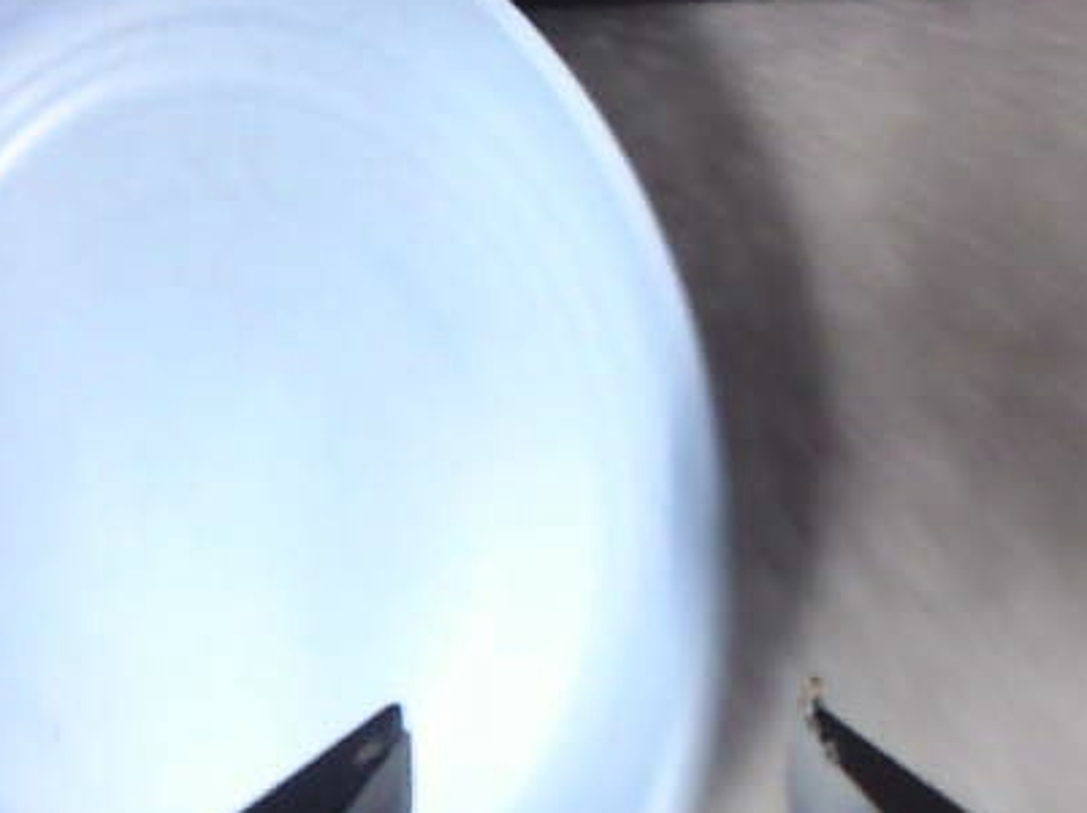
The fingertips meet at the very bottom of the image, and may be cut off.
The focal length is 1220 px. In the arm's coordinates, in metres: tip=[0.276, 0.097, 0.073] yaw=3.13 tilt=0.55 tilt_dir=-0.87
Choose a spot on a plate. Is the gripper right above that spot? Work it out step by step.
Plate: pixel (215, 380)
Going straight down, the gripper lands at: (761, 716)
Gap right in the picture ≈ -0.095 m
Gap up in the picture ≈ 0.053 m
Picture right, in the arm's axes = (cos(yaw), sin(yaw)) = (cos(3.13), sin(3.13)) = (-1.000, 0.012)
Picture up, in the arm's axes = (-sin(yaw), cos(yaw)) = (-0.012, -1.000)
Move = gap right · picture right + gap up · picture up = -0.095 · (-1.000, 0.012) + 0.053 · (-0.012, -1.000) = (0.094, -0.054) m
Target = tip + move = (0.276, 0.097) + (0.094, -0.054) = (0.370, 0.043) m
Distance to move = √(0.094² + (-0.054)²) = 0.108 m
Lined up (within 0.02 m)? 0.108 ≥ 0.02, so no
